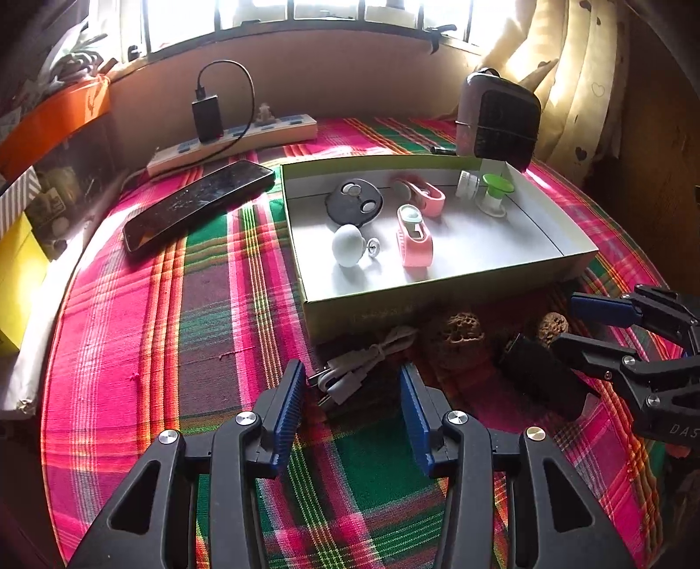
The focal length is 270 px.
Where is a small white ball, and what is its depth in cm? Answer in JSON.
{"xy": [348, 244], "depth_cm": 15.2}
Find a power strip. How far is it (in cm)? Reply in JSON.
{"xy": [300, 127], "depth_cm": 31.8}
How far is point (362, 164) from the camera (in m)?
0.21
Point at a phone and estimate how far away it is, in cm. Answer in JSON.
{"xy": [234, 184], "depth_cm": 22.6}
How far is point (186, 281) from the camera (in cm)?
16.4
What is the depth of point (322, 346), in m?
0.14
